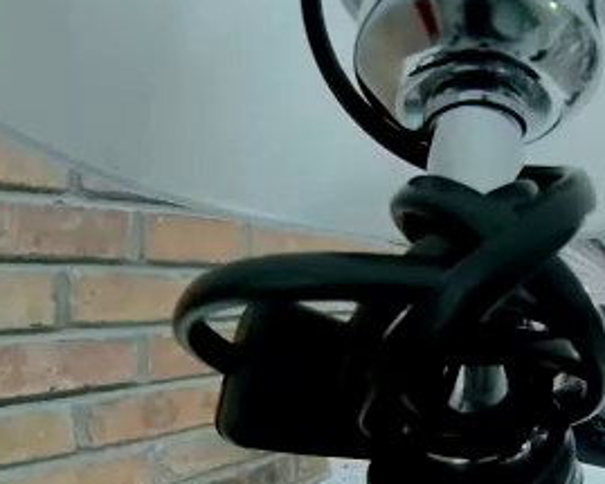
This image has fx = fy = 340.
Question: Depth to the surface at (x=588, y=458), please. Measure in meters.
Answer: It's roughly 0.717 meters from the lens.

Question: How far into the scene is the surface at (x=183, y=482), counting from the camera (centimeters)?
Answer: Around 33.7 centimeters.

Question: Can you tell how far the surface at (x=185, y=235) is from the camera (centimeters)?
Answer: Its depth is about 37.7 centimeters.

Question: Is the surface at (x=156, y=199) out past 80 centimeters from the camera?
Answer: no

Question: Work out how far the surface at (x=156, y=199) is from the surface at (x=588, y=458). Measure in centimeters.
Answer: Straight line: 137.4 centimeters.

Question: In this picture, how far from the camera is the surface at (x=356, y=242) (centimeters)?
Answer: It's about 50.8 centimeters away.

